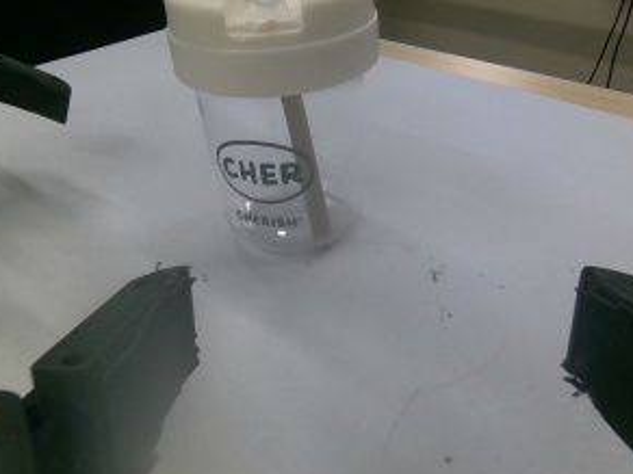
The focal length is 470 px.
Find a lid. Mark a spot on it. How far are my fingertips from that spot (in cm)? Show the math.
Where the fingertips would meet: at (376, 286), depth ≈ 11.2 cm
Lid: at (254, 48), depth ≈ 15.4 cm
Ahead = object depth − fingertip depth = 15.4 − 11.2 = 4.2 cm
Right of the fingertips ≈ -3.7 cm
Down from the fingertips ≈ -7.6 cm
Distance = √(ahead² + right² + down²) = √(4.2² + (-3.7)² + (-7.6)²) = 9.4 cm
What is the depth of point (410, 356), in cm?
18.4
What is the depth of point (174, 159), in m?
0.309
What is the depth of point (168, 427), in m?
0.164
